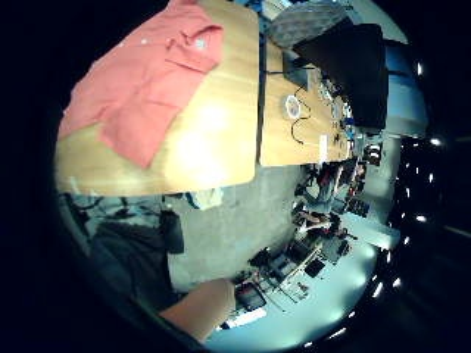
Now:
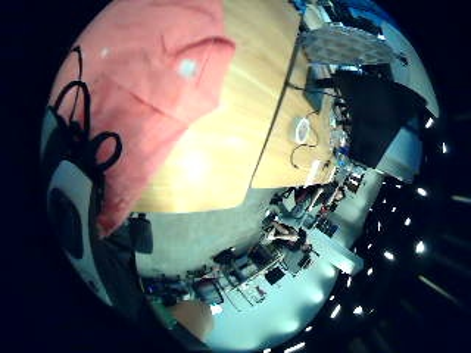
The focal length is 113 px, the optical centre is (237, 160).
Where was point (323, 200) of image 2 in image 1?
[345, 178]
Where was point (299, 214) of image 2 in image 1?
[326, 198]
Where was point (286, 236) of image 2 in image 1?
[318, 224]
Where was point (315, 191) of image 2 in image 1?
[336, 171]
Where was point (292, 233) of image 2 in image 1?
[323, 220]
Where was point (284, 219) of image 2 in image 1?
[313, 207]
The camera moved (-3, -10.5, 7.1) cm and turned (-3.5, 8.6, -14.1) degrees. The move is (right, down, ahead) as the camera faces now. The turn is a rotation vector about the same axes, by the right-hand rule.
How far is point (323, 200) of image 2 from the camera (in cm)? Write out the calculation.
In image 1: (345, 178)
Lens distortion: too large to triangulate
Depth ≈ 196.9 cm
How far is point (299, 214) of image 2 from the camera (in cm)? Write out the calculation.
In image 1: (326, 198)
Lens distortion: too large to triangulate
Depth ≈ 197.1 cm
